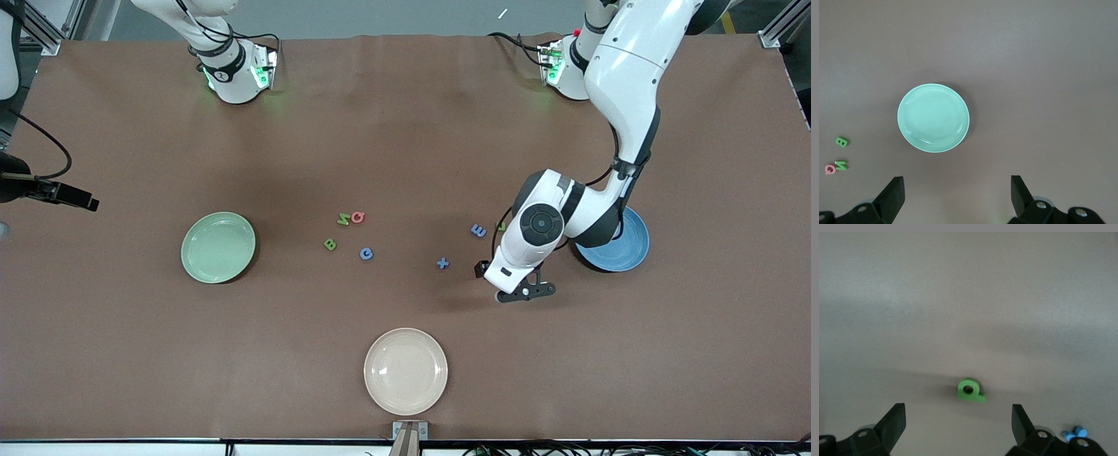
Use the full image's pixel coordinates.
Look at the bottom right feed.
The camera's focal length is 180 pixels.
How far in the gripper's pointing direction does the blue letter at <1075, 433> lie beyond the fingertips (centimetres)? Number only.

4.1

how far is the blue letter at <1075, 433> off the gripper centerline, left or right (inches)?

right: 5.2

